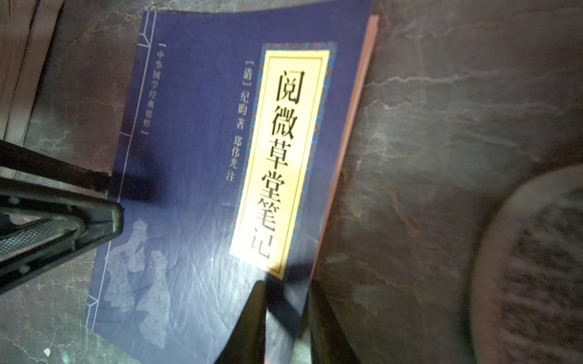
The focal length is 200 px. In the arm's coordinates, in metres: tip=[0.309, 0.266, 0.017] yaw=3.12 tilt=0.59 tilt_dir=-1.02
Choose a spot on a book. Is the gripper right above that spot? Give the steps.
Book: pixel (246, 87)
Going straight down, the gripper lands at: (289, 295)
Offset right in the picture ≈ -0.021 m
Offset up in the picture ≈ 0.093 m
Picture right, in the arm's axes = (cos(yaw), sin(yaw)) = (cos(3.12), sin(3.12)) = (-1.000, 0.022)
Picture up, in the arm's axes = (-sin(yaw), cos(yaw)) = (-0.022, -1.000)
Move = offset right × picture right + offset up × picture up = -0.021 × (-1.000, 0.022) + 0.093 × (-0.022, -1.000) = (0.019, -0.093) m
New position = tip + move = (0.309, 0.266) + (0.019, -0.093) = (0.328, 0.173) m
Distance to move = √(0.019² + (-0.093)²) = 0.095 m
Lined up (within 0.02 m)? 0.095 ≥ 0.02, so no
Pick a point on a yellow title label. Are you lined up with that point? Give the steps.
Yellow title label: pixel (294, 70)
Going straight down, the gripper lands at: (289, 295)
Offset right in the picture ≈ 0.004 m
Offset up in the picture ≈ 0.095 m
Picture right, in the arm's axes = (cos(yaw), sin(yaw)) = (cos(3.12), sin(3.12)) = (-1.000, 0.022)
Picture up, in the arm's axes = (-sin(yaw), cos(yaw)) = (-0.022, -1.000)
Move = offset right × picture right + offset up × picture up = 0.004 × (-1.000, 0.022) + 0.095 × (-0.022, -1.000) = (-0.006, -0.095) m
New position = tip + move = (0.309, 0.266) + (-0.006, -0.095) = (0.303, 0.171) m
Distance to move = √((-0.006)² + (-0.095)²) = 0.095 m
Lined up (within 0.02 m)? 0.095 ≥ 0.02, so no
